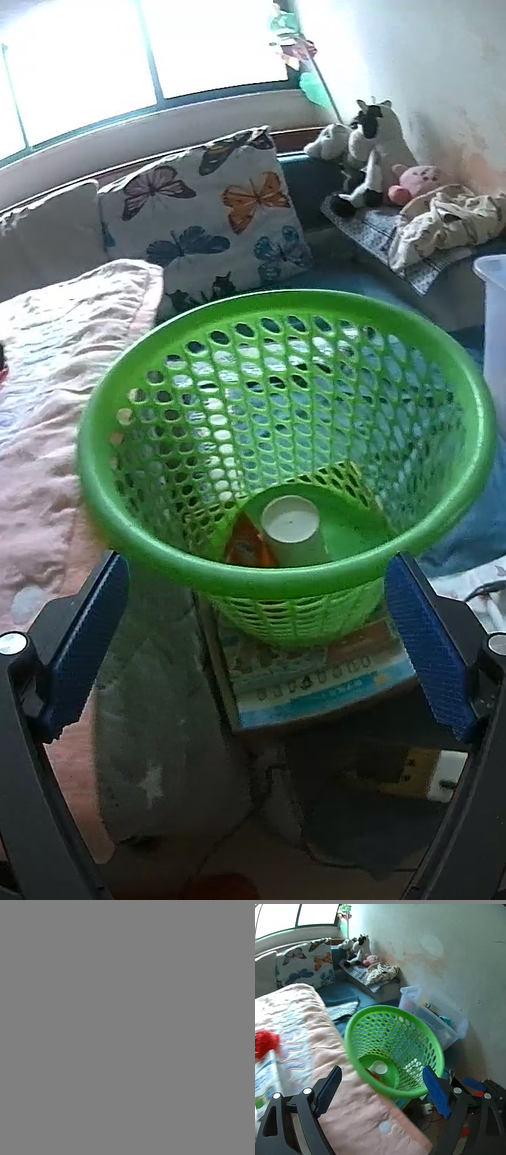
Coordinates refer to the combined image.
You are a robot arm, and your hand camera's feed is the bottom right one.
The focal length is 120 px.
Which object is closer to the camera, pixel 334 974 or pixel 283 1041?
pixel 283 1041

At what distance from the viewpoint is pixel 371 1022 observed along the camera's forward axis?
0.366 meters

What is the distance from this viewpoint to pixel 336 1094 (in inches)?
6.58

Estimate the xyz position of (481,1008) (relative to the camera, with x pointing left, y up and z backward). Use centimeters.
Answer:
(-66.7, 14.9, -56.8)

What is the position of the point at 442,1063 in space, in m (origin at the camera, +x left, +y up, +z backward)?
(-0.164, -0.089, -0.272)

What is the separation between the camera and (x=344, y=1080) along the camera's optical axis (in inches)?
7.37

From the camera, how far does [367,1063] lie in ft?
1.514

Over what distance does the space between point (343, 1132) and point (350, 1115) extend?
3.4 centimetres

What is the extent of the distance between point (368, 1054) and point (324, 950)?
3.350 ft

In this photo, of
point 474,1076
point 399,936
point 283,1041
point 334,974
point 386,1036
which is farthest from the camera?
point 334,974

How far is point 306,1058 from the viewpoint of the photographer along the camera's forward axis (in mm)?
197

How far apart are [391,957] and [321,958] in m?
0.644

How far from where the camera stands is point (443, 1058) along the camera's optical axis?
0.946 ft

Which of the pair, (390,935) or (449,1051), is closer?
(449,1051)

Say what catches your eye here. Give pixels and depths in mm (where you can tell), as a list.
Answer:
- green plastic basket (350, 1029): 258 mm
- wrapper (375, 1075)
- red net ball (263, 1044)
- pink blanket (347, 1097): 168 mm
- milk carton (265, 1077)
- cup (379, 1067): 393 mm

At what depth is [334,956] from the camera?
1.009 meters

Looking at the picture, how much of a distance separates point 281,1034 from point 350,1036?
0.592 ft

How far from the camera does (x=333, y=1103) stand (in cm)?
15.5
